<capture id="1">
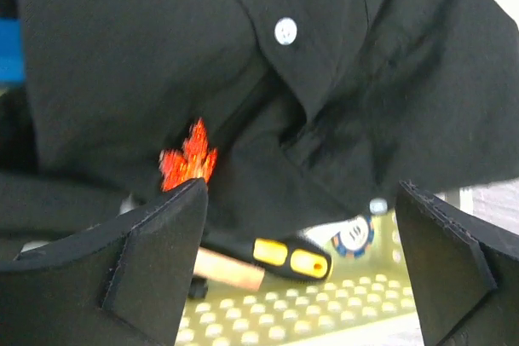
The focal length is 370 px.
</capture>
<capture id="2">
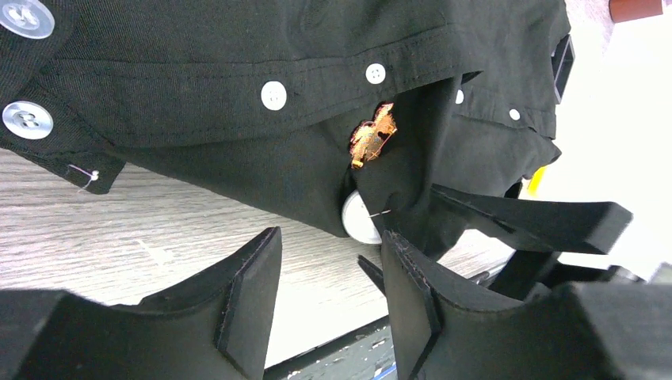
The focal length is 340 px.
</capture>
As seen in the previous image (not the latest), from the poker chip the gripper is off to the left.
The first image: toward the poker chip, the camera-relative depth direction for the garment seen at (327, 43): farther
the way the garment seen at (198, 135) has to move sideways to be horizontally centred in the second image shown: right.
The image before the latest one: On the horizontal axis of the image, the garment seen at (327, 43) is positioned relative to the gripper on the right.
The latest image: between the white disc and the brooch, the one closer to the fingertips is the white disc.
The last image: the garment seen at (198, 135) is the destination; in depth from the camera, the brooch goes closer
